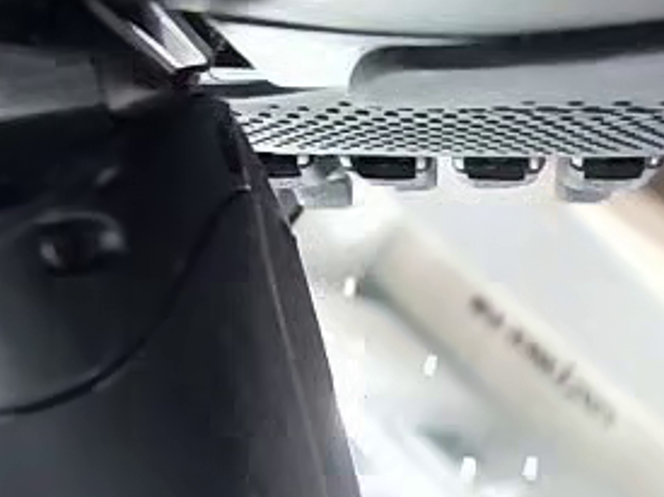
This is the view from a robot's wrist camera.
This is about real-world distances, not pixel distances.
How far does pixel (220, 281) sit from pixel (315, 66)? -> 2.1 cm
Compared to pixel (97, 8), how much farther from the lens is pixel (370, 114)? -> 2.1 cm
Need depth of pixel (199, 85) from the camera. -> 6.7 cm
Looking at this photo, what's the depth of pixel (220, 281)? -> 6.5 cm
